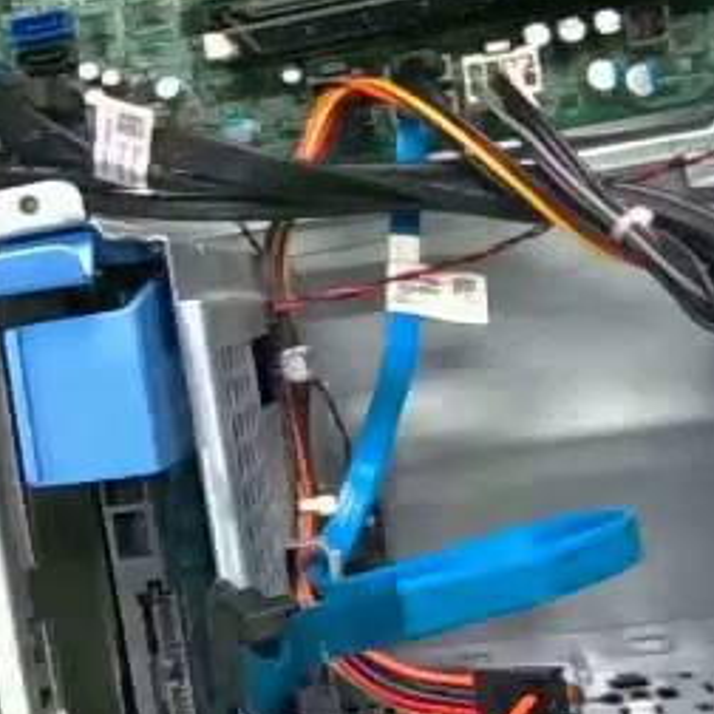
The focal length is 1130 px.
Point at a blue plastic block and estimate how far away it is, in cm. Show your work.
Location: (94, 378)
Endpoints: (11, 400), (179, 374)
Apparent size = √((179 − 11)² + (400 − 374)²) = 170 px
Physical size ≈ 2.8 cm
Distance = focal length × physical size / apparent size = 1130 × 2.8 / 170 = 18.6 cm
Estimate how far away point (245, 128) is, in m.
0.308
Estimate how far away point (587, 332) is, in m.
0.319
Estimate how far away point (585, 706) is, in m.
0.292
